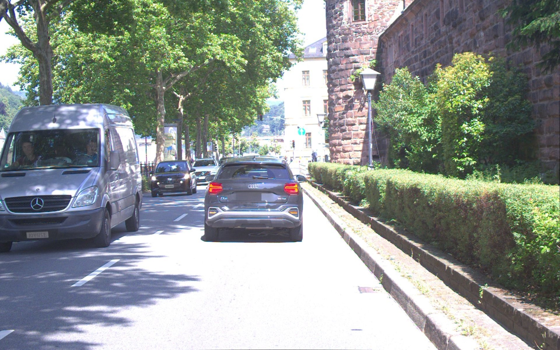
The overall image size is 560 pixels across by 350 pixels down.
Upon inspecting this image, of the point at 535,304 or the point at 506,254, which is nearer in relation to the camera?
the point at 535,304

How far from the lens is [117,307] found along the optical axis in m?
10.0

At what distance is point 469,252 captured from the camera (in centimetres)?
1131

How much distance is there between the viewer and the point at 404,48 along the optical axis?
5723 cm

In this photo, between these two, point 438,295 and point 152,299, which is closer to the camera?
point 438,295

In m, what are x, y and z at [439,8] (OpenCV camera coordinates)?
(7.43, -7.48, 46.14)

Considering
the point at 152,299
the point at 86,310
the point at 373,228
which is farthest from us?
the point at 373,228

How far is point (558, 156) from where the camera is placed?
28.0 meters

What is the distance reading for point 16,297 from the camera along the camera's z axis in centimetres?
1110

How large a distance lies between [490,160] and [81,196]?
17.0 m

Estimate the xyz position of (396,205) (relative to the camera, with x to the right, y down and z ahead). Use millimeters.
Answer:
(2055, 589, 17355)

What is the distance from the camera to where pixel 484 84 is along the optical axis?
2956 cm

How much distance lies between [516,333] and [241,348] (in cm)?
217

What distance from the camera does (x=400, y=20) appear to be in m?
62.2

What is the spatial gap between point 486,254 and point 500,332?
244 centimetres

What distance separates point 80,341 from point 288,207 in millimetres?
9230

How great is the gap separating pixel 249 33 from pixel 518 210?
5668 centimetres

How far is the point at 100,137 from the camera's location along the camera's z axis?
18886mm

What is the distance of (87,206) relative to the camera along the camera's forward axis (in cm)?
1675

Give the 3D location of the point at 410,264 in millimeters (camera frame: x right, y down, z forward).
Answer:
(1651, 1155, 12459)

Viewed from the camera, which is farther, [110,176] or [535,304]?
[110,176]

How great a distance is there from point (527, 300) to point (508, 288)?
0.74 m

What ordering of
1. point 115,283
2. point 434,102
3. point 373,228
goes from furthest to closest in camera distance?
point 434,102
point 373,228
point 115,283
